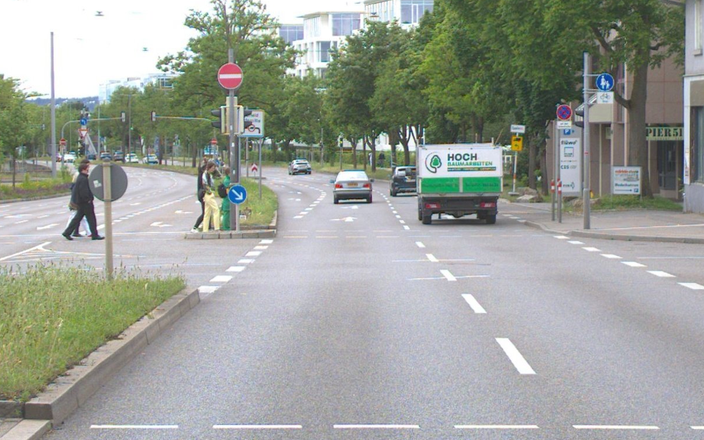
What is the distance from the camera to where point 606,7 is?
5999cm

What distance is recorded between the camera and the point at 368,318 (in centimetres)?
1981

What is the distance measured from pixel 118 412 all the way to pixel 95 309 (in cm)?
424

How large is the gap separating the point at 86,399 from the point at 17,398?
670 mm

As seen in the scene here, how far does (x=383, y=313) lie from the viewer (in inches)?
823

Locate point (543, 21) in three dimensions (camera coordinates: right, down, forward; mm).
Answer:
(5944, -6121, 62163)

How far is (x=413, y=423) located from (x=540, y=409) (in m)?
1.01

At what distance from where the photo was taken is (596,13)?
60.0 meters

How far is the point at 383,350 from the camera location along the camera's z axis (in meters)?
16.6

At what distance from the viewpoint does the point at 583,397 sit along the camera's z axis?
1338cm

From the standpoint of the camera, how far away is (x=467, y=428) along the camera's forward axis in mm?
11837

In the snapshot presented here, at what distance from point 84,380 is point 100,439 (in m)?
1.75

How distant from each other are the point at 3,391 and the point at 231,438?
57.1 inches

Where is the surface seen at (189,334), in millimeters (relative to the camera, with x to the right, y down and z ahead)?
(-1431, 998, 17623)

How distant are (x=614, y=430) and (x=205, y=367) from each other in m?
4.45

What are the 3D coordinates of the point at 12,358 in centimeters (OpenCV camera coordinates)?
(-215, 87, 1276)

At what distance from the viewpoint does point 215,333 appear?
58.1 feet

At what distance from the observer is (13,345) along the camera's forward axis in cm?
1275
